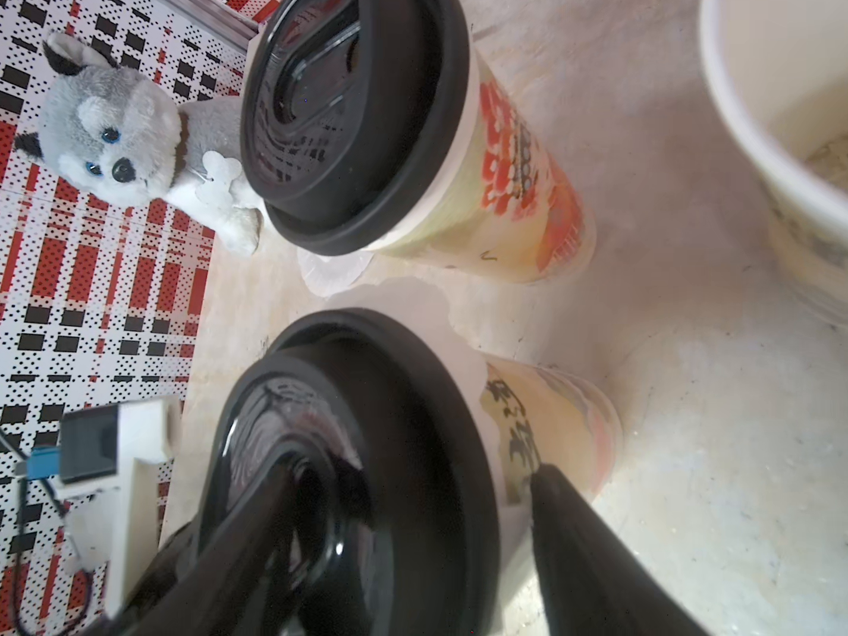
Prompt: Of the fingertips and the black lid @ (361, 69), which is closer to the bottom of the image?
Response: the fingertips

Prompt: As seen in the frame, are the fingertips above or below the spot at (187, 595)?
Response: above

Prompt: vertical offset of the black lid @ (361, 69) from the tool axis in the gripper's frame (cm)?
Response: up by 8.6

